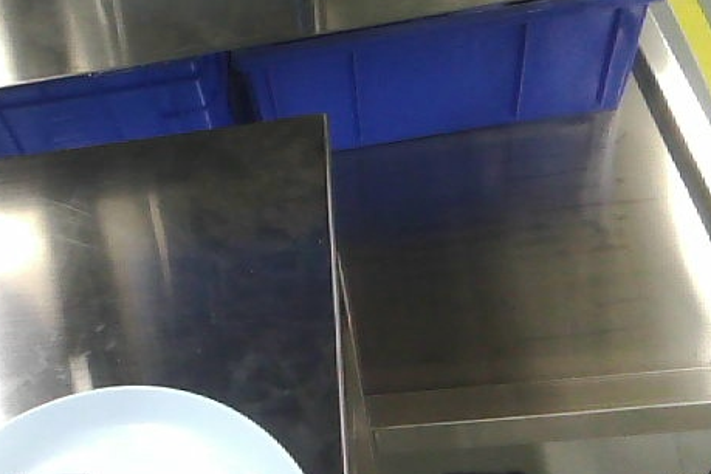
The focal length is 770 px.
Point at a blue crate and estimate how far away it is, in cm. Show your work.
Pixel: (539, 59)
Edges: (253, 107), (637, 43)
Apparent span = √((637 - 253)² + (107 - 43)²) = 389 px
Actual span ≈ 45.3 cm
Distance from the camera = focal length · actual span / apparent span = 770 · 45.3 / 389 = 89.7 cm
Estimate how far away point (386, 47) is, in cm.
90.2
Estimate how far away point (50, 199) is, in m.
0.44
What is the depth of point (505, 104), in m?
0.98
